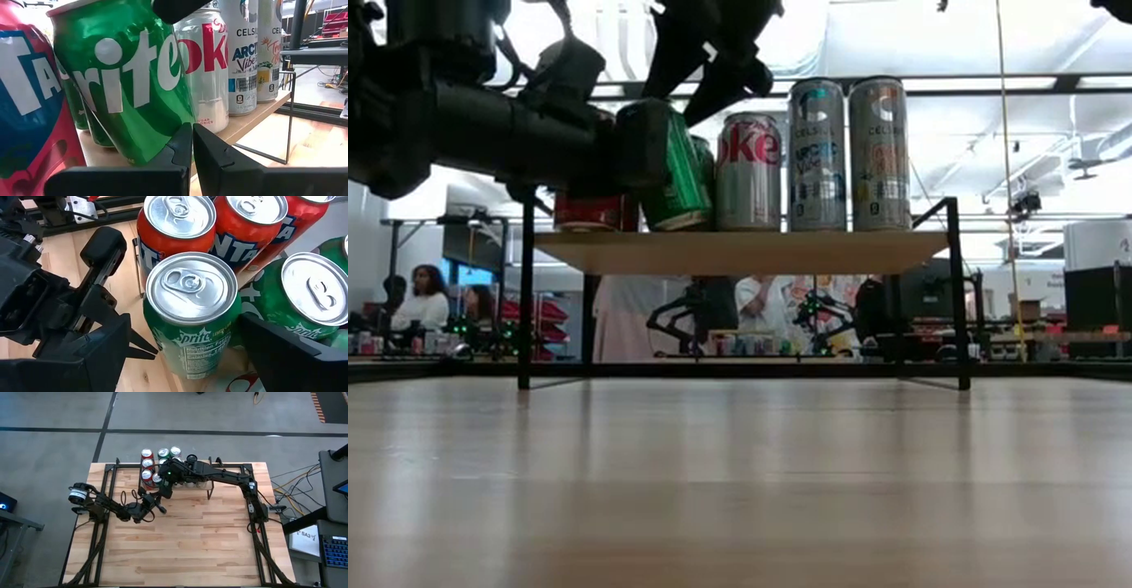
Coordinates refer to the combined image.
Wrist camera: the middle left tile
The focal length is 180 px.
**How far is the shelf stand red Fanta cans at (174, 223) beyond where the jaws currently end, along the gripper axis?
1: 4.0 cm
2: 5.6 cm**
1: 4.0 cm

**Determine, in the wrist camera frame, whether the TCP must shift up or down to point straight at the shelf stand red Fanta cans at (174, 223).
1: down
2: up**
2: up

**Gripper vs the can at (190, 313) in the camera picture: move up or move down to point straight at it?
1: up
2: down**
1: up

